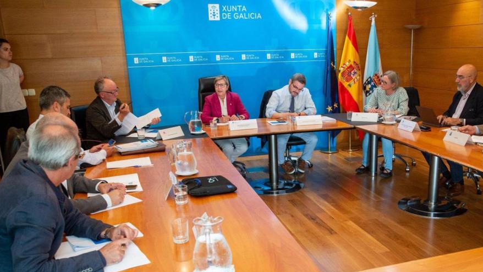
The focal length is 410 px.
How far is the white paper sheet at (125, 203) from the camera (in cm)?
212.3
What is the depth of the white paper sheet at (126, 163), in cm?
289.1
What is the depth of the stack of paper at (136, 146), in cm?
329.8
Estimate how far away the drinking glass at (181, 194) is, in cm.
204.9
